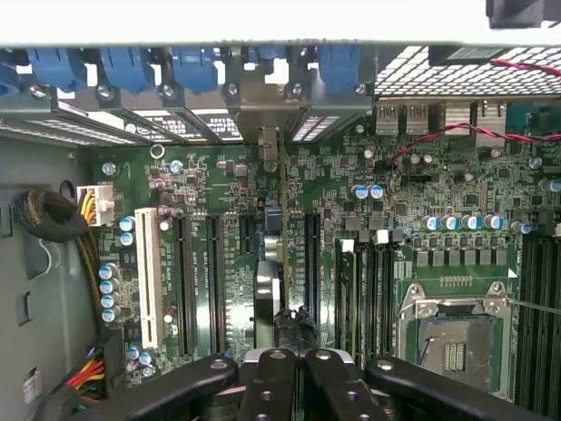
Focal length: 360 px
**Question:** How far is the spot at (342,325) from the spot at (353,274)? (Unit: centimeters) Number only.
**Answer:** 4.8

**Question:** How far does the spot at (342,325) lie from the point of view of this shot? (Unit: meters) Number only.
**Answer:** 0.232

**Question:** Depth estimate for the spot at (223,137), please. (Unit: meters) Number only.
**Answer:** 0.203

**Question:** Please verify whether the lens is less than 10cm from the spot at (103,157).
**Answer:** no

